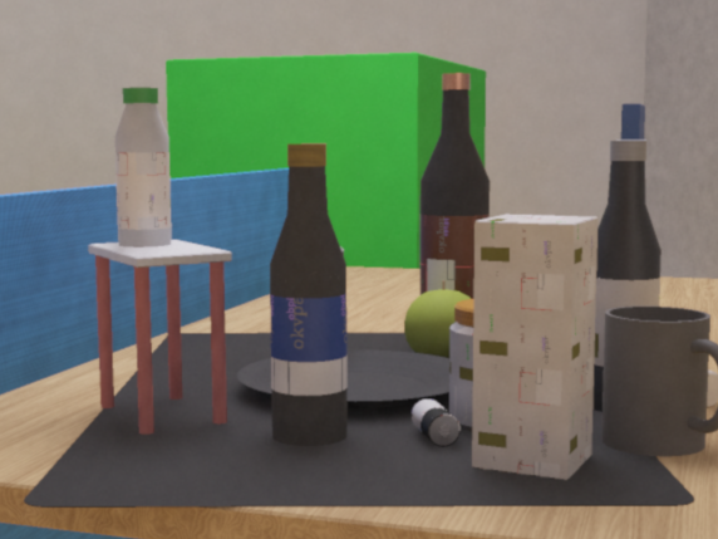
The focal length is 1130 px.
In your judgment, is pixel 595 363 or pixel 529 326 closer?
pixel 529 326

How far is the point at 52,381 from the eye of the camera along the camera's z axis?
1102 millimetres

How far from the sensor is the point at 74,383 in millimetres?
1090

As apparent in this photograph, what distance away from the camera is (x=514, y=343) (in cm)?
78.9

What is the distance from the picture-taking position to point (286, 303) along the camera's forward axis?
860mm

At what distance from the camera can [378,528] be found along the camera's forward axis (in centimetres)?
70.0

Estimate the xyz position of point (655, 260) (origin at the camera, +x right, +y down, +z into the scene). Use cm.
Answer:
(25.0, -0.7, 96.0)

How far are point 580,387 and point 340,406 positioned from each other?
7.45 inches

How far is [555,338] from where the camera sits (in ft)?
2.547

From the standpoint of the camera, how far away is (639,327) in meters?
0.837

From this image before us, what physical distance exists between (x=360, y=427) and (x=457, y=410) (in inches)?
3.16

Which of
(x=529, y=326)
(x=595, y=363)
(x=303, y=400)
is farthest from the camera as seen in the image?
(x=595, y=363)

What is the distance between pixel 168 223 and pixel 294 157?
16.6 centimetres

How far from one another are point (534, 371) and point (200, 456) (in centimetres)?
25.6

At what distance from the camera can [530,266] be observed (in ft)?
2.553

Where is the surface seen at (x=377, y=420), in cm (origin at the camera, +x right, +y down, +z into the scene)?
(1.5, 12.7, 94.8)

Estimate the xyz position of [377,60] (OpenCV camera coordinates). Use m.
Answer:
(0.035, -0.405, 2.208)

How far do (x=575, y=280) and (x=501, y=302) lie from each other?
2.09 inches

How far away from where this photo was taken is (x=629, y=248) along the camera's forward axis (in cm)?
95.2

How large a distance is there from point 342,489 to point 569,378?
17.2cm

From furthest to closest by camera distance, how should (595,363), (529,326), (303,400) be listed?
(595,363) > (303,400) > (529,326)
